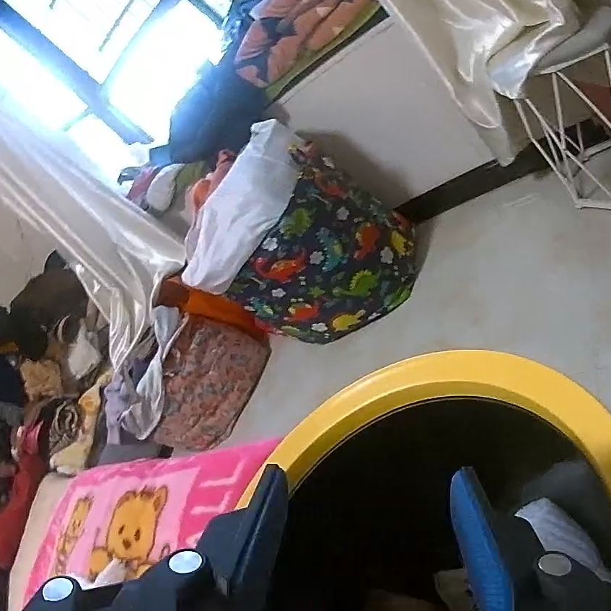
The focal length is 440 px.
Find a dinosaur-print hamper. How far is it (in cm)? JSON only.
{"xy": [332, 267], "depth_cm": 116.1}
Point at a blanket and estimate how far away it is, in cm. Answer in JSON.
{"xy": [300, 17], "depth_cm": 95.5}
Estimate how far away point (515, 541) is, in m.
0.09
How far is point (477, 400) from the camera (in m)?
0.24
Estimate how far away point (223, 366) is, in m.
1.53
